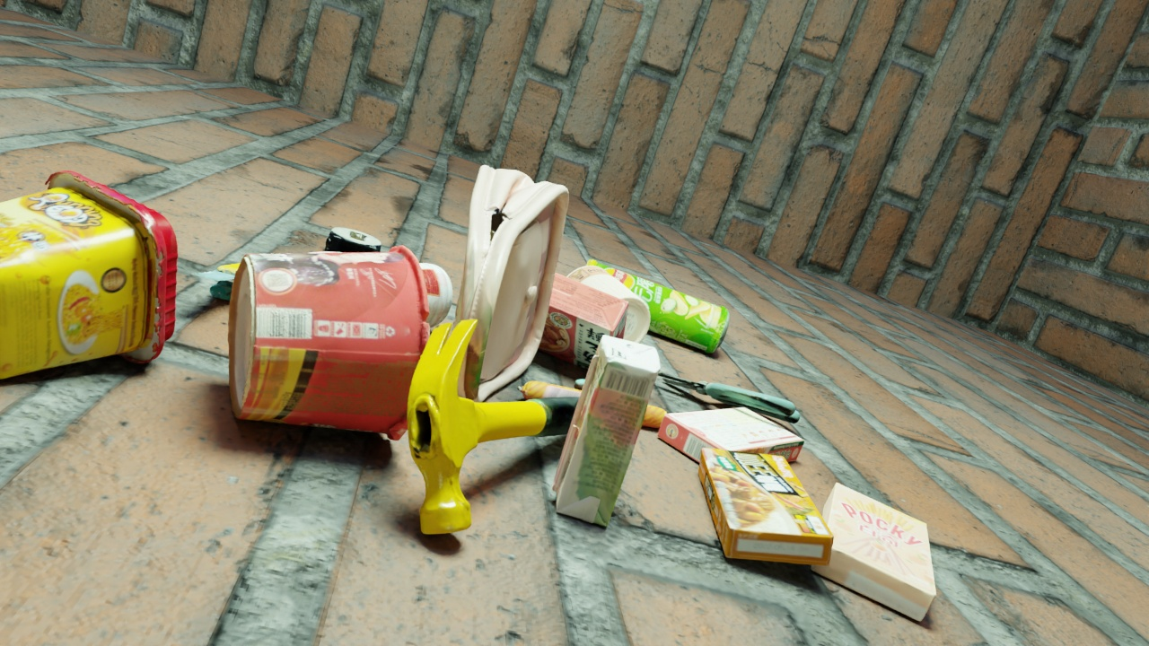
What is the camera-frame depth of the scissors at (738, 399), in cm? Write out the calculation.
Opposite edges: (659, 376), (799, 413)
Real size across the line of sight ≈ 16.5 cm
Apparent size = √((799 − 659)² + (413 − 376)²) = 145 px
Focal length ≈ 820 px
Depth = focal length × real size ÷ apparent size = 820 × 16.5 ÷ 145 = 93.3 cm
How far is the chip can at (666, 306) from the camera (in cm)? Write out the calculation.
Opposite edges: (586, 263), (728, 316)
Real size across the line of sight ≈ 21.8 cm
Apparent size = √((728 − 586)² + (316 − 263)²) = 152 px
Depth = focal length × real size ÷ apparent size = 820 × 21.8 ÷ 152 = 117.6 cm
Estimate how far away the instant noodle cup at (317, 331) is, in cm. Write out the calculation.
Opposite edges: (228, 339), (427, 339)
Real size across the line of sight ≈ 13.6 cm
Apparent size = 427 − 228 = 199 px
Depth = focal length × real size ÷ apparent size = 820 × 13.6 ÷ 199 = 56.0 cm
